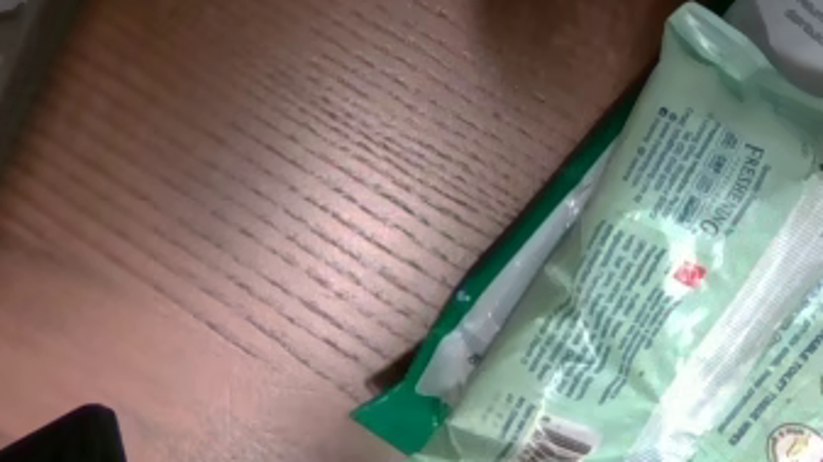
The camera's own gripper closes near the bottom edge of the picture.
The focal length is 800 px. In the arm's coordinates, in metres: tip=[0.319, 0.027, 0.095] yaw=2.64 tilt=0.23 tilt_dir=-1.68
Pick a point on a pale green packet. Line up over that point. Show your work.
Pale green packet: pixel (746, 292)
Where the gripper would land: (507, 202)
Offset right in the image ≈ 0.051 m
Offset up in the image ≈ -0.007 m
Image right, in the arm's axes = (cos(yaw), sin(yaw)) = (cos(2.64), sin(2.64)) = (-0.877, 0.481)
Image up, in the arm's axes = (-sin(yaw), cos(yaw)) = (-0.481, -0.877)
Move = offset right * image right + offset up * image up = 0.051 * (-0.877, 0.481) + (-0.007) * (-0.481, -0.877) = (-0.041, 0.031) m
New position = tip + move = (0.319, 0.027) + (-0.041, 0.031) = (0.278, 0.058) m
Length of the move = sqrt((-0.041)^2 + 0.031^2) = 0.051 m
Already lined up (within 0.02 m)? 0.051 >= 0.02, so no
